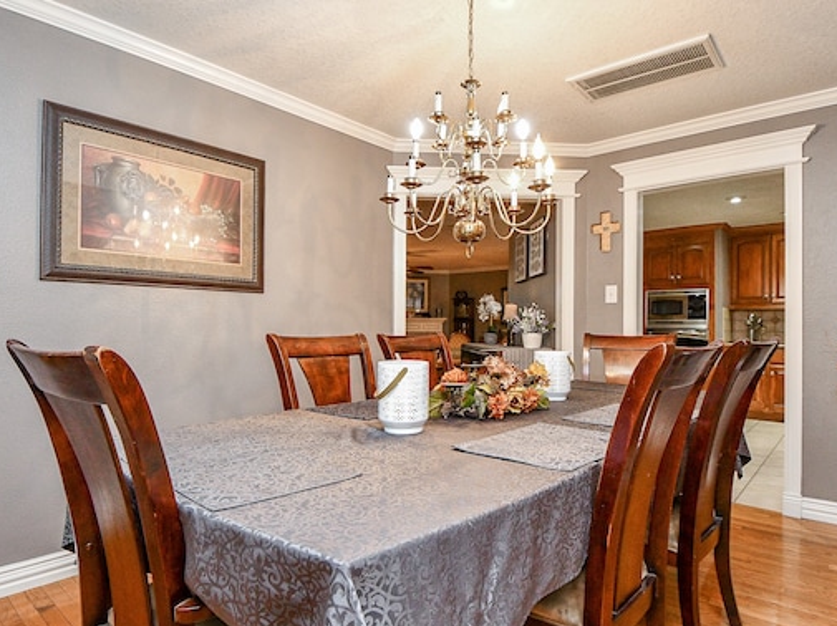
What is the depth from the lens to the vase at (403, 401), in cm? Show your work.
Opposite edges: (403, 359), (403, 435)
Physical span across the line of sight ≈ 19.1 cm
Apparent span = 435 - 359 = 76 px
Focal length ≈ 550 px
Depth = focal length × physical span / apparent span = 550 × 19.1 / 76 = 138.2 cm
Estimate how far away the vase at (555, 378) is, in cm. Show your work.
Opposite edges: (544, 349), (563, 401)
Physical span across the line of sight ≈ 20.8 cm
Apparent span = √((563 - 544)² + (401 - 349)²) = 55 px
Depth = focal length × physical span / apparent span = 550 × 20.8 / 55 = 208.0 cm
